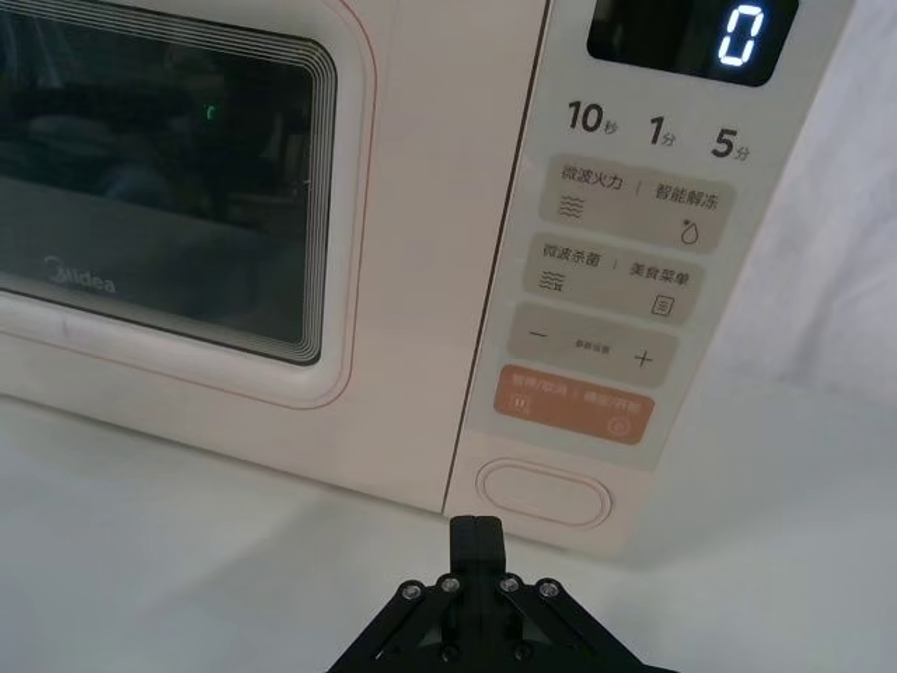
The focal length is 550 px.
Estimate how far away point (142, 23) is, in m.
0.18
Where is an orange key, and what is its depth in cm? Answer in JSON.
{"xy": [575, 404], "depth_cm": 21.1}
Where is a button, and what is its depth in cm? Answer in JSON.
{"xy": [545, 494], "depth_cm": 23.3}
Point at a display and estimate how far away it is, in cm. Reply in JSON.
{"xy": [690, 37], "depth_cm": 15.2}
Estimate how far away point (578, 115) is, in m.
0.17
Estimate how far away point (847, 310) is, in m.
0.50
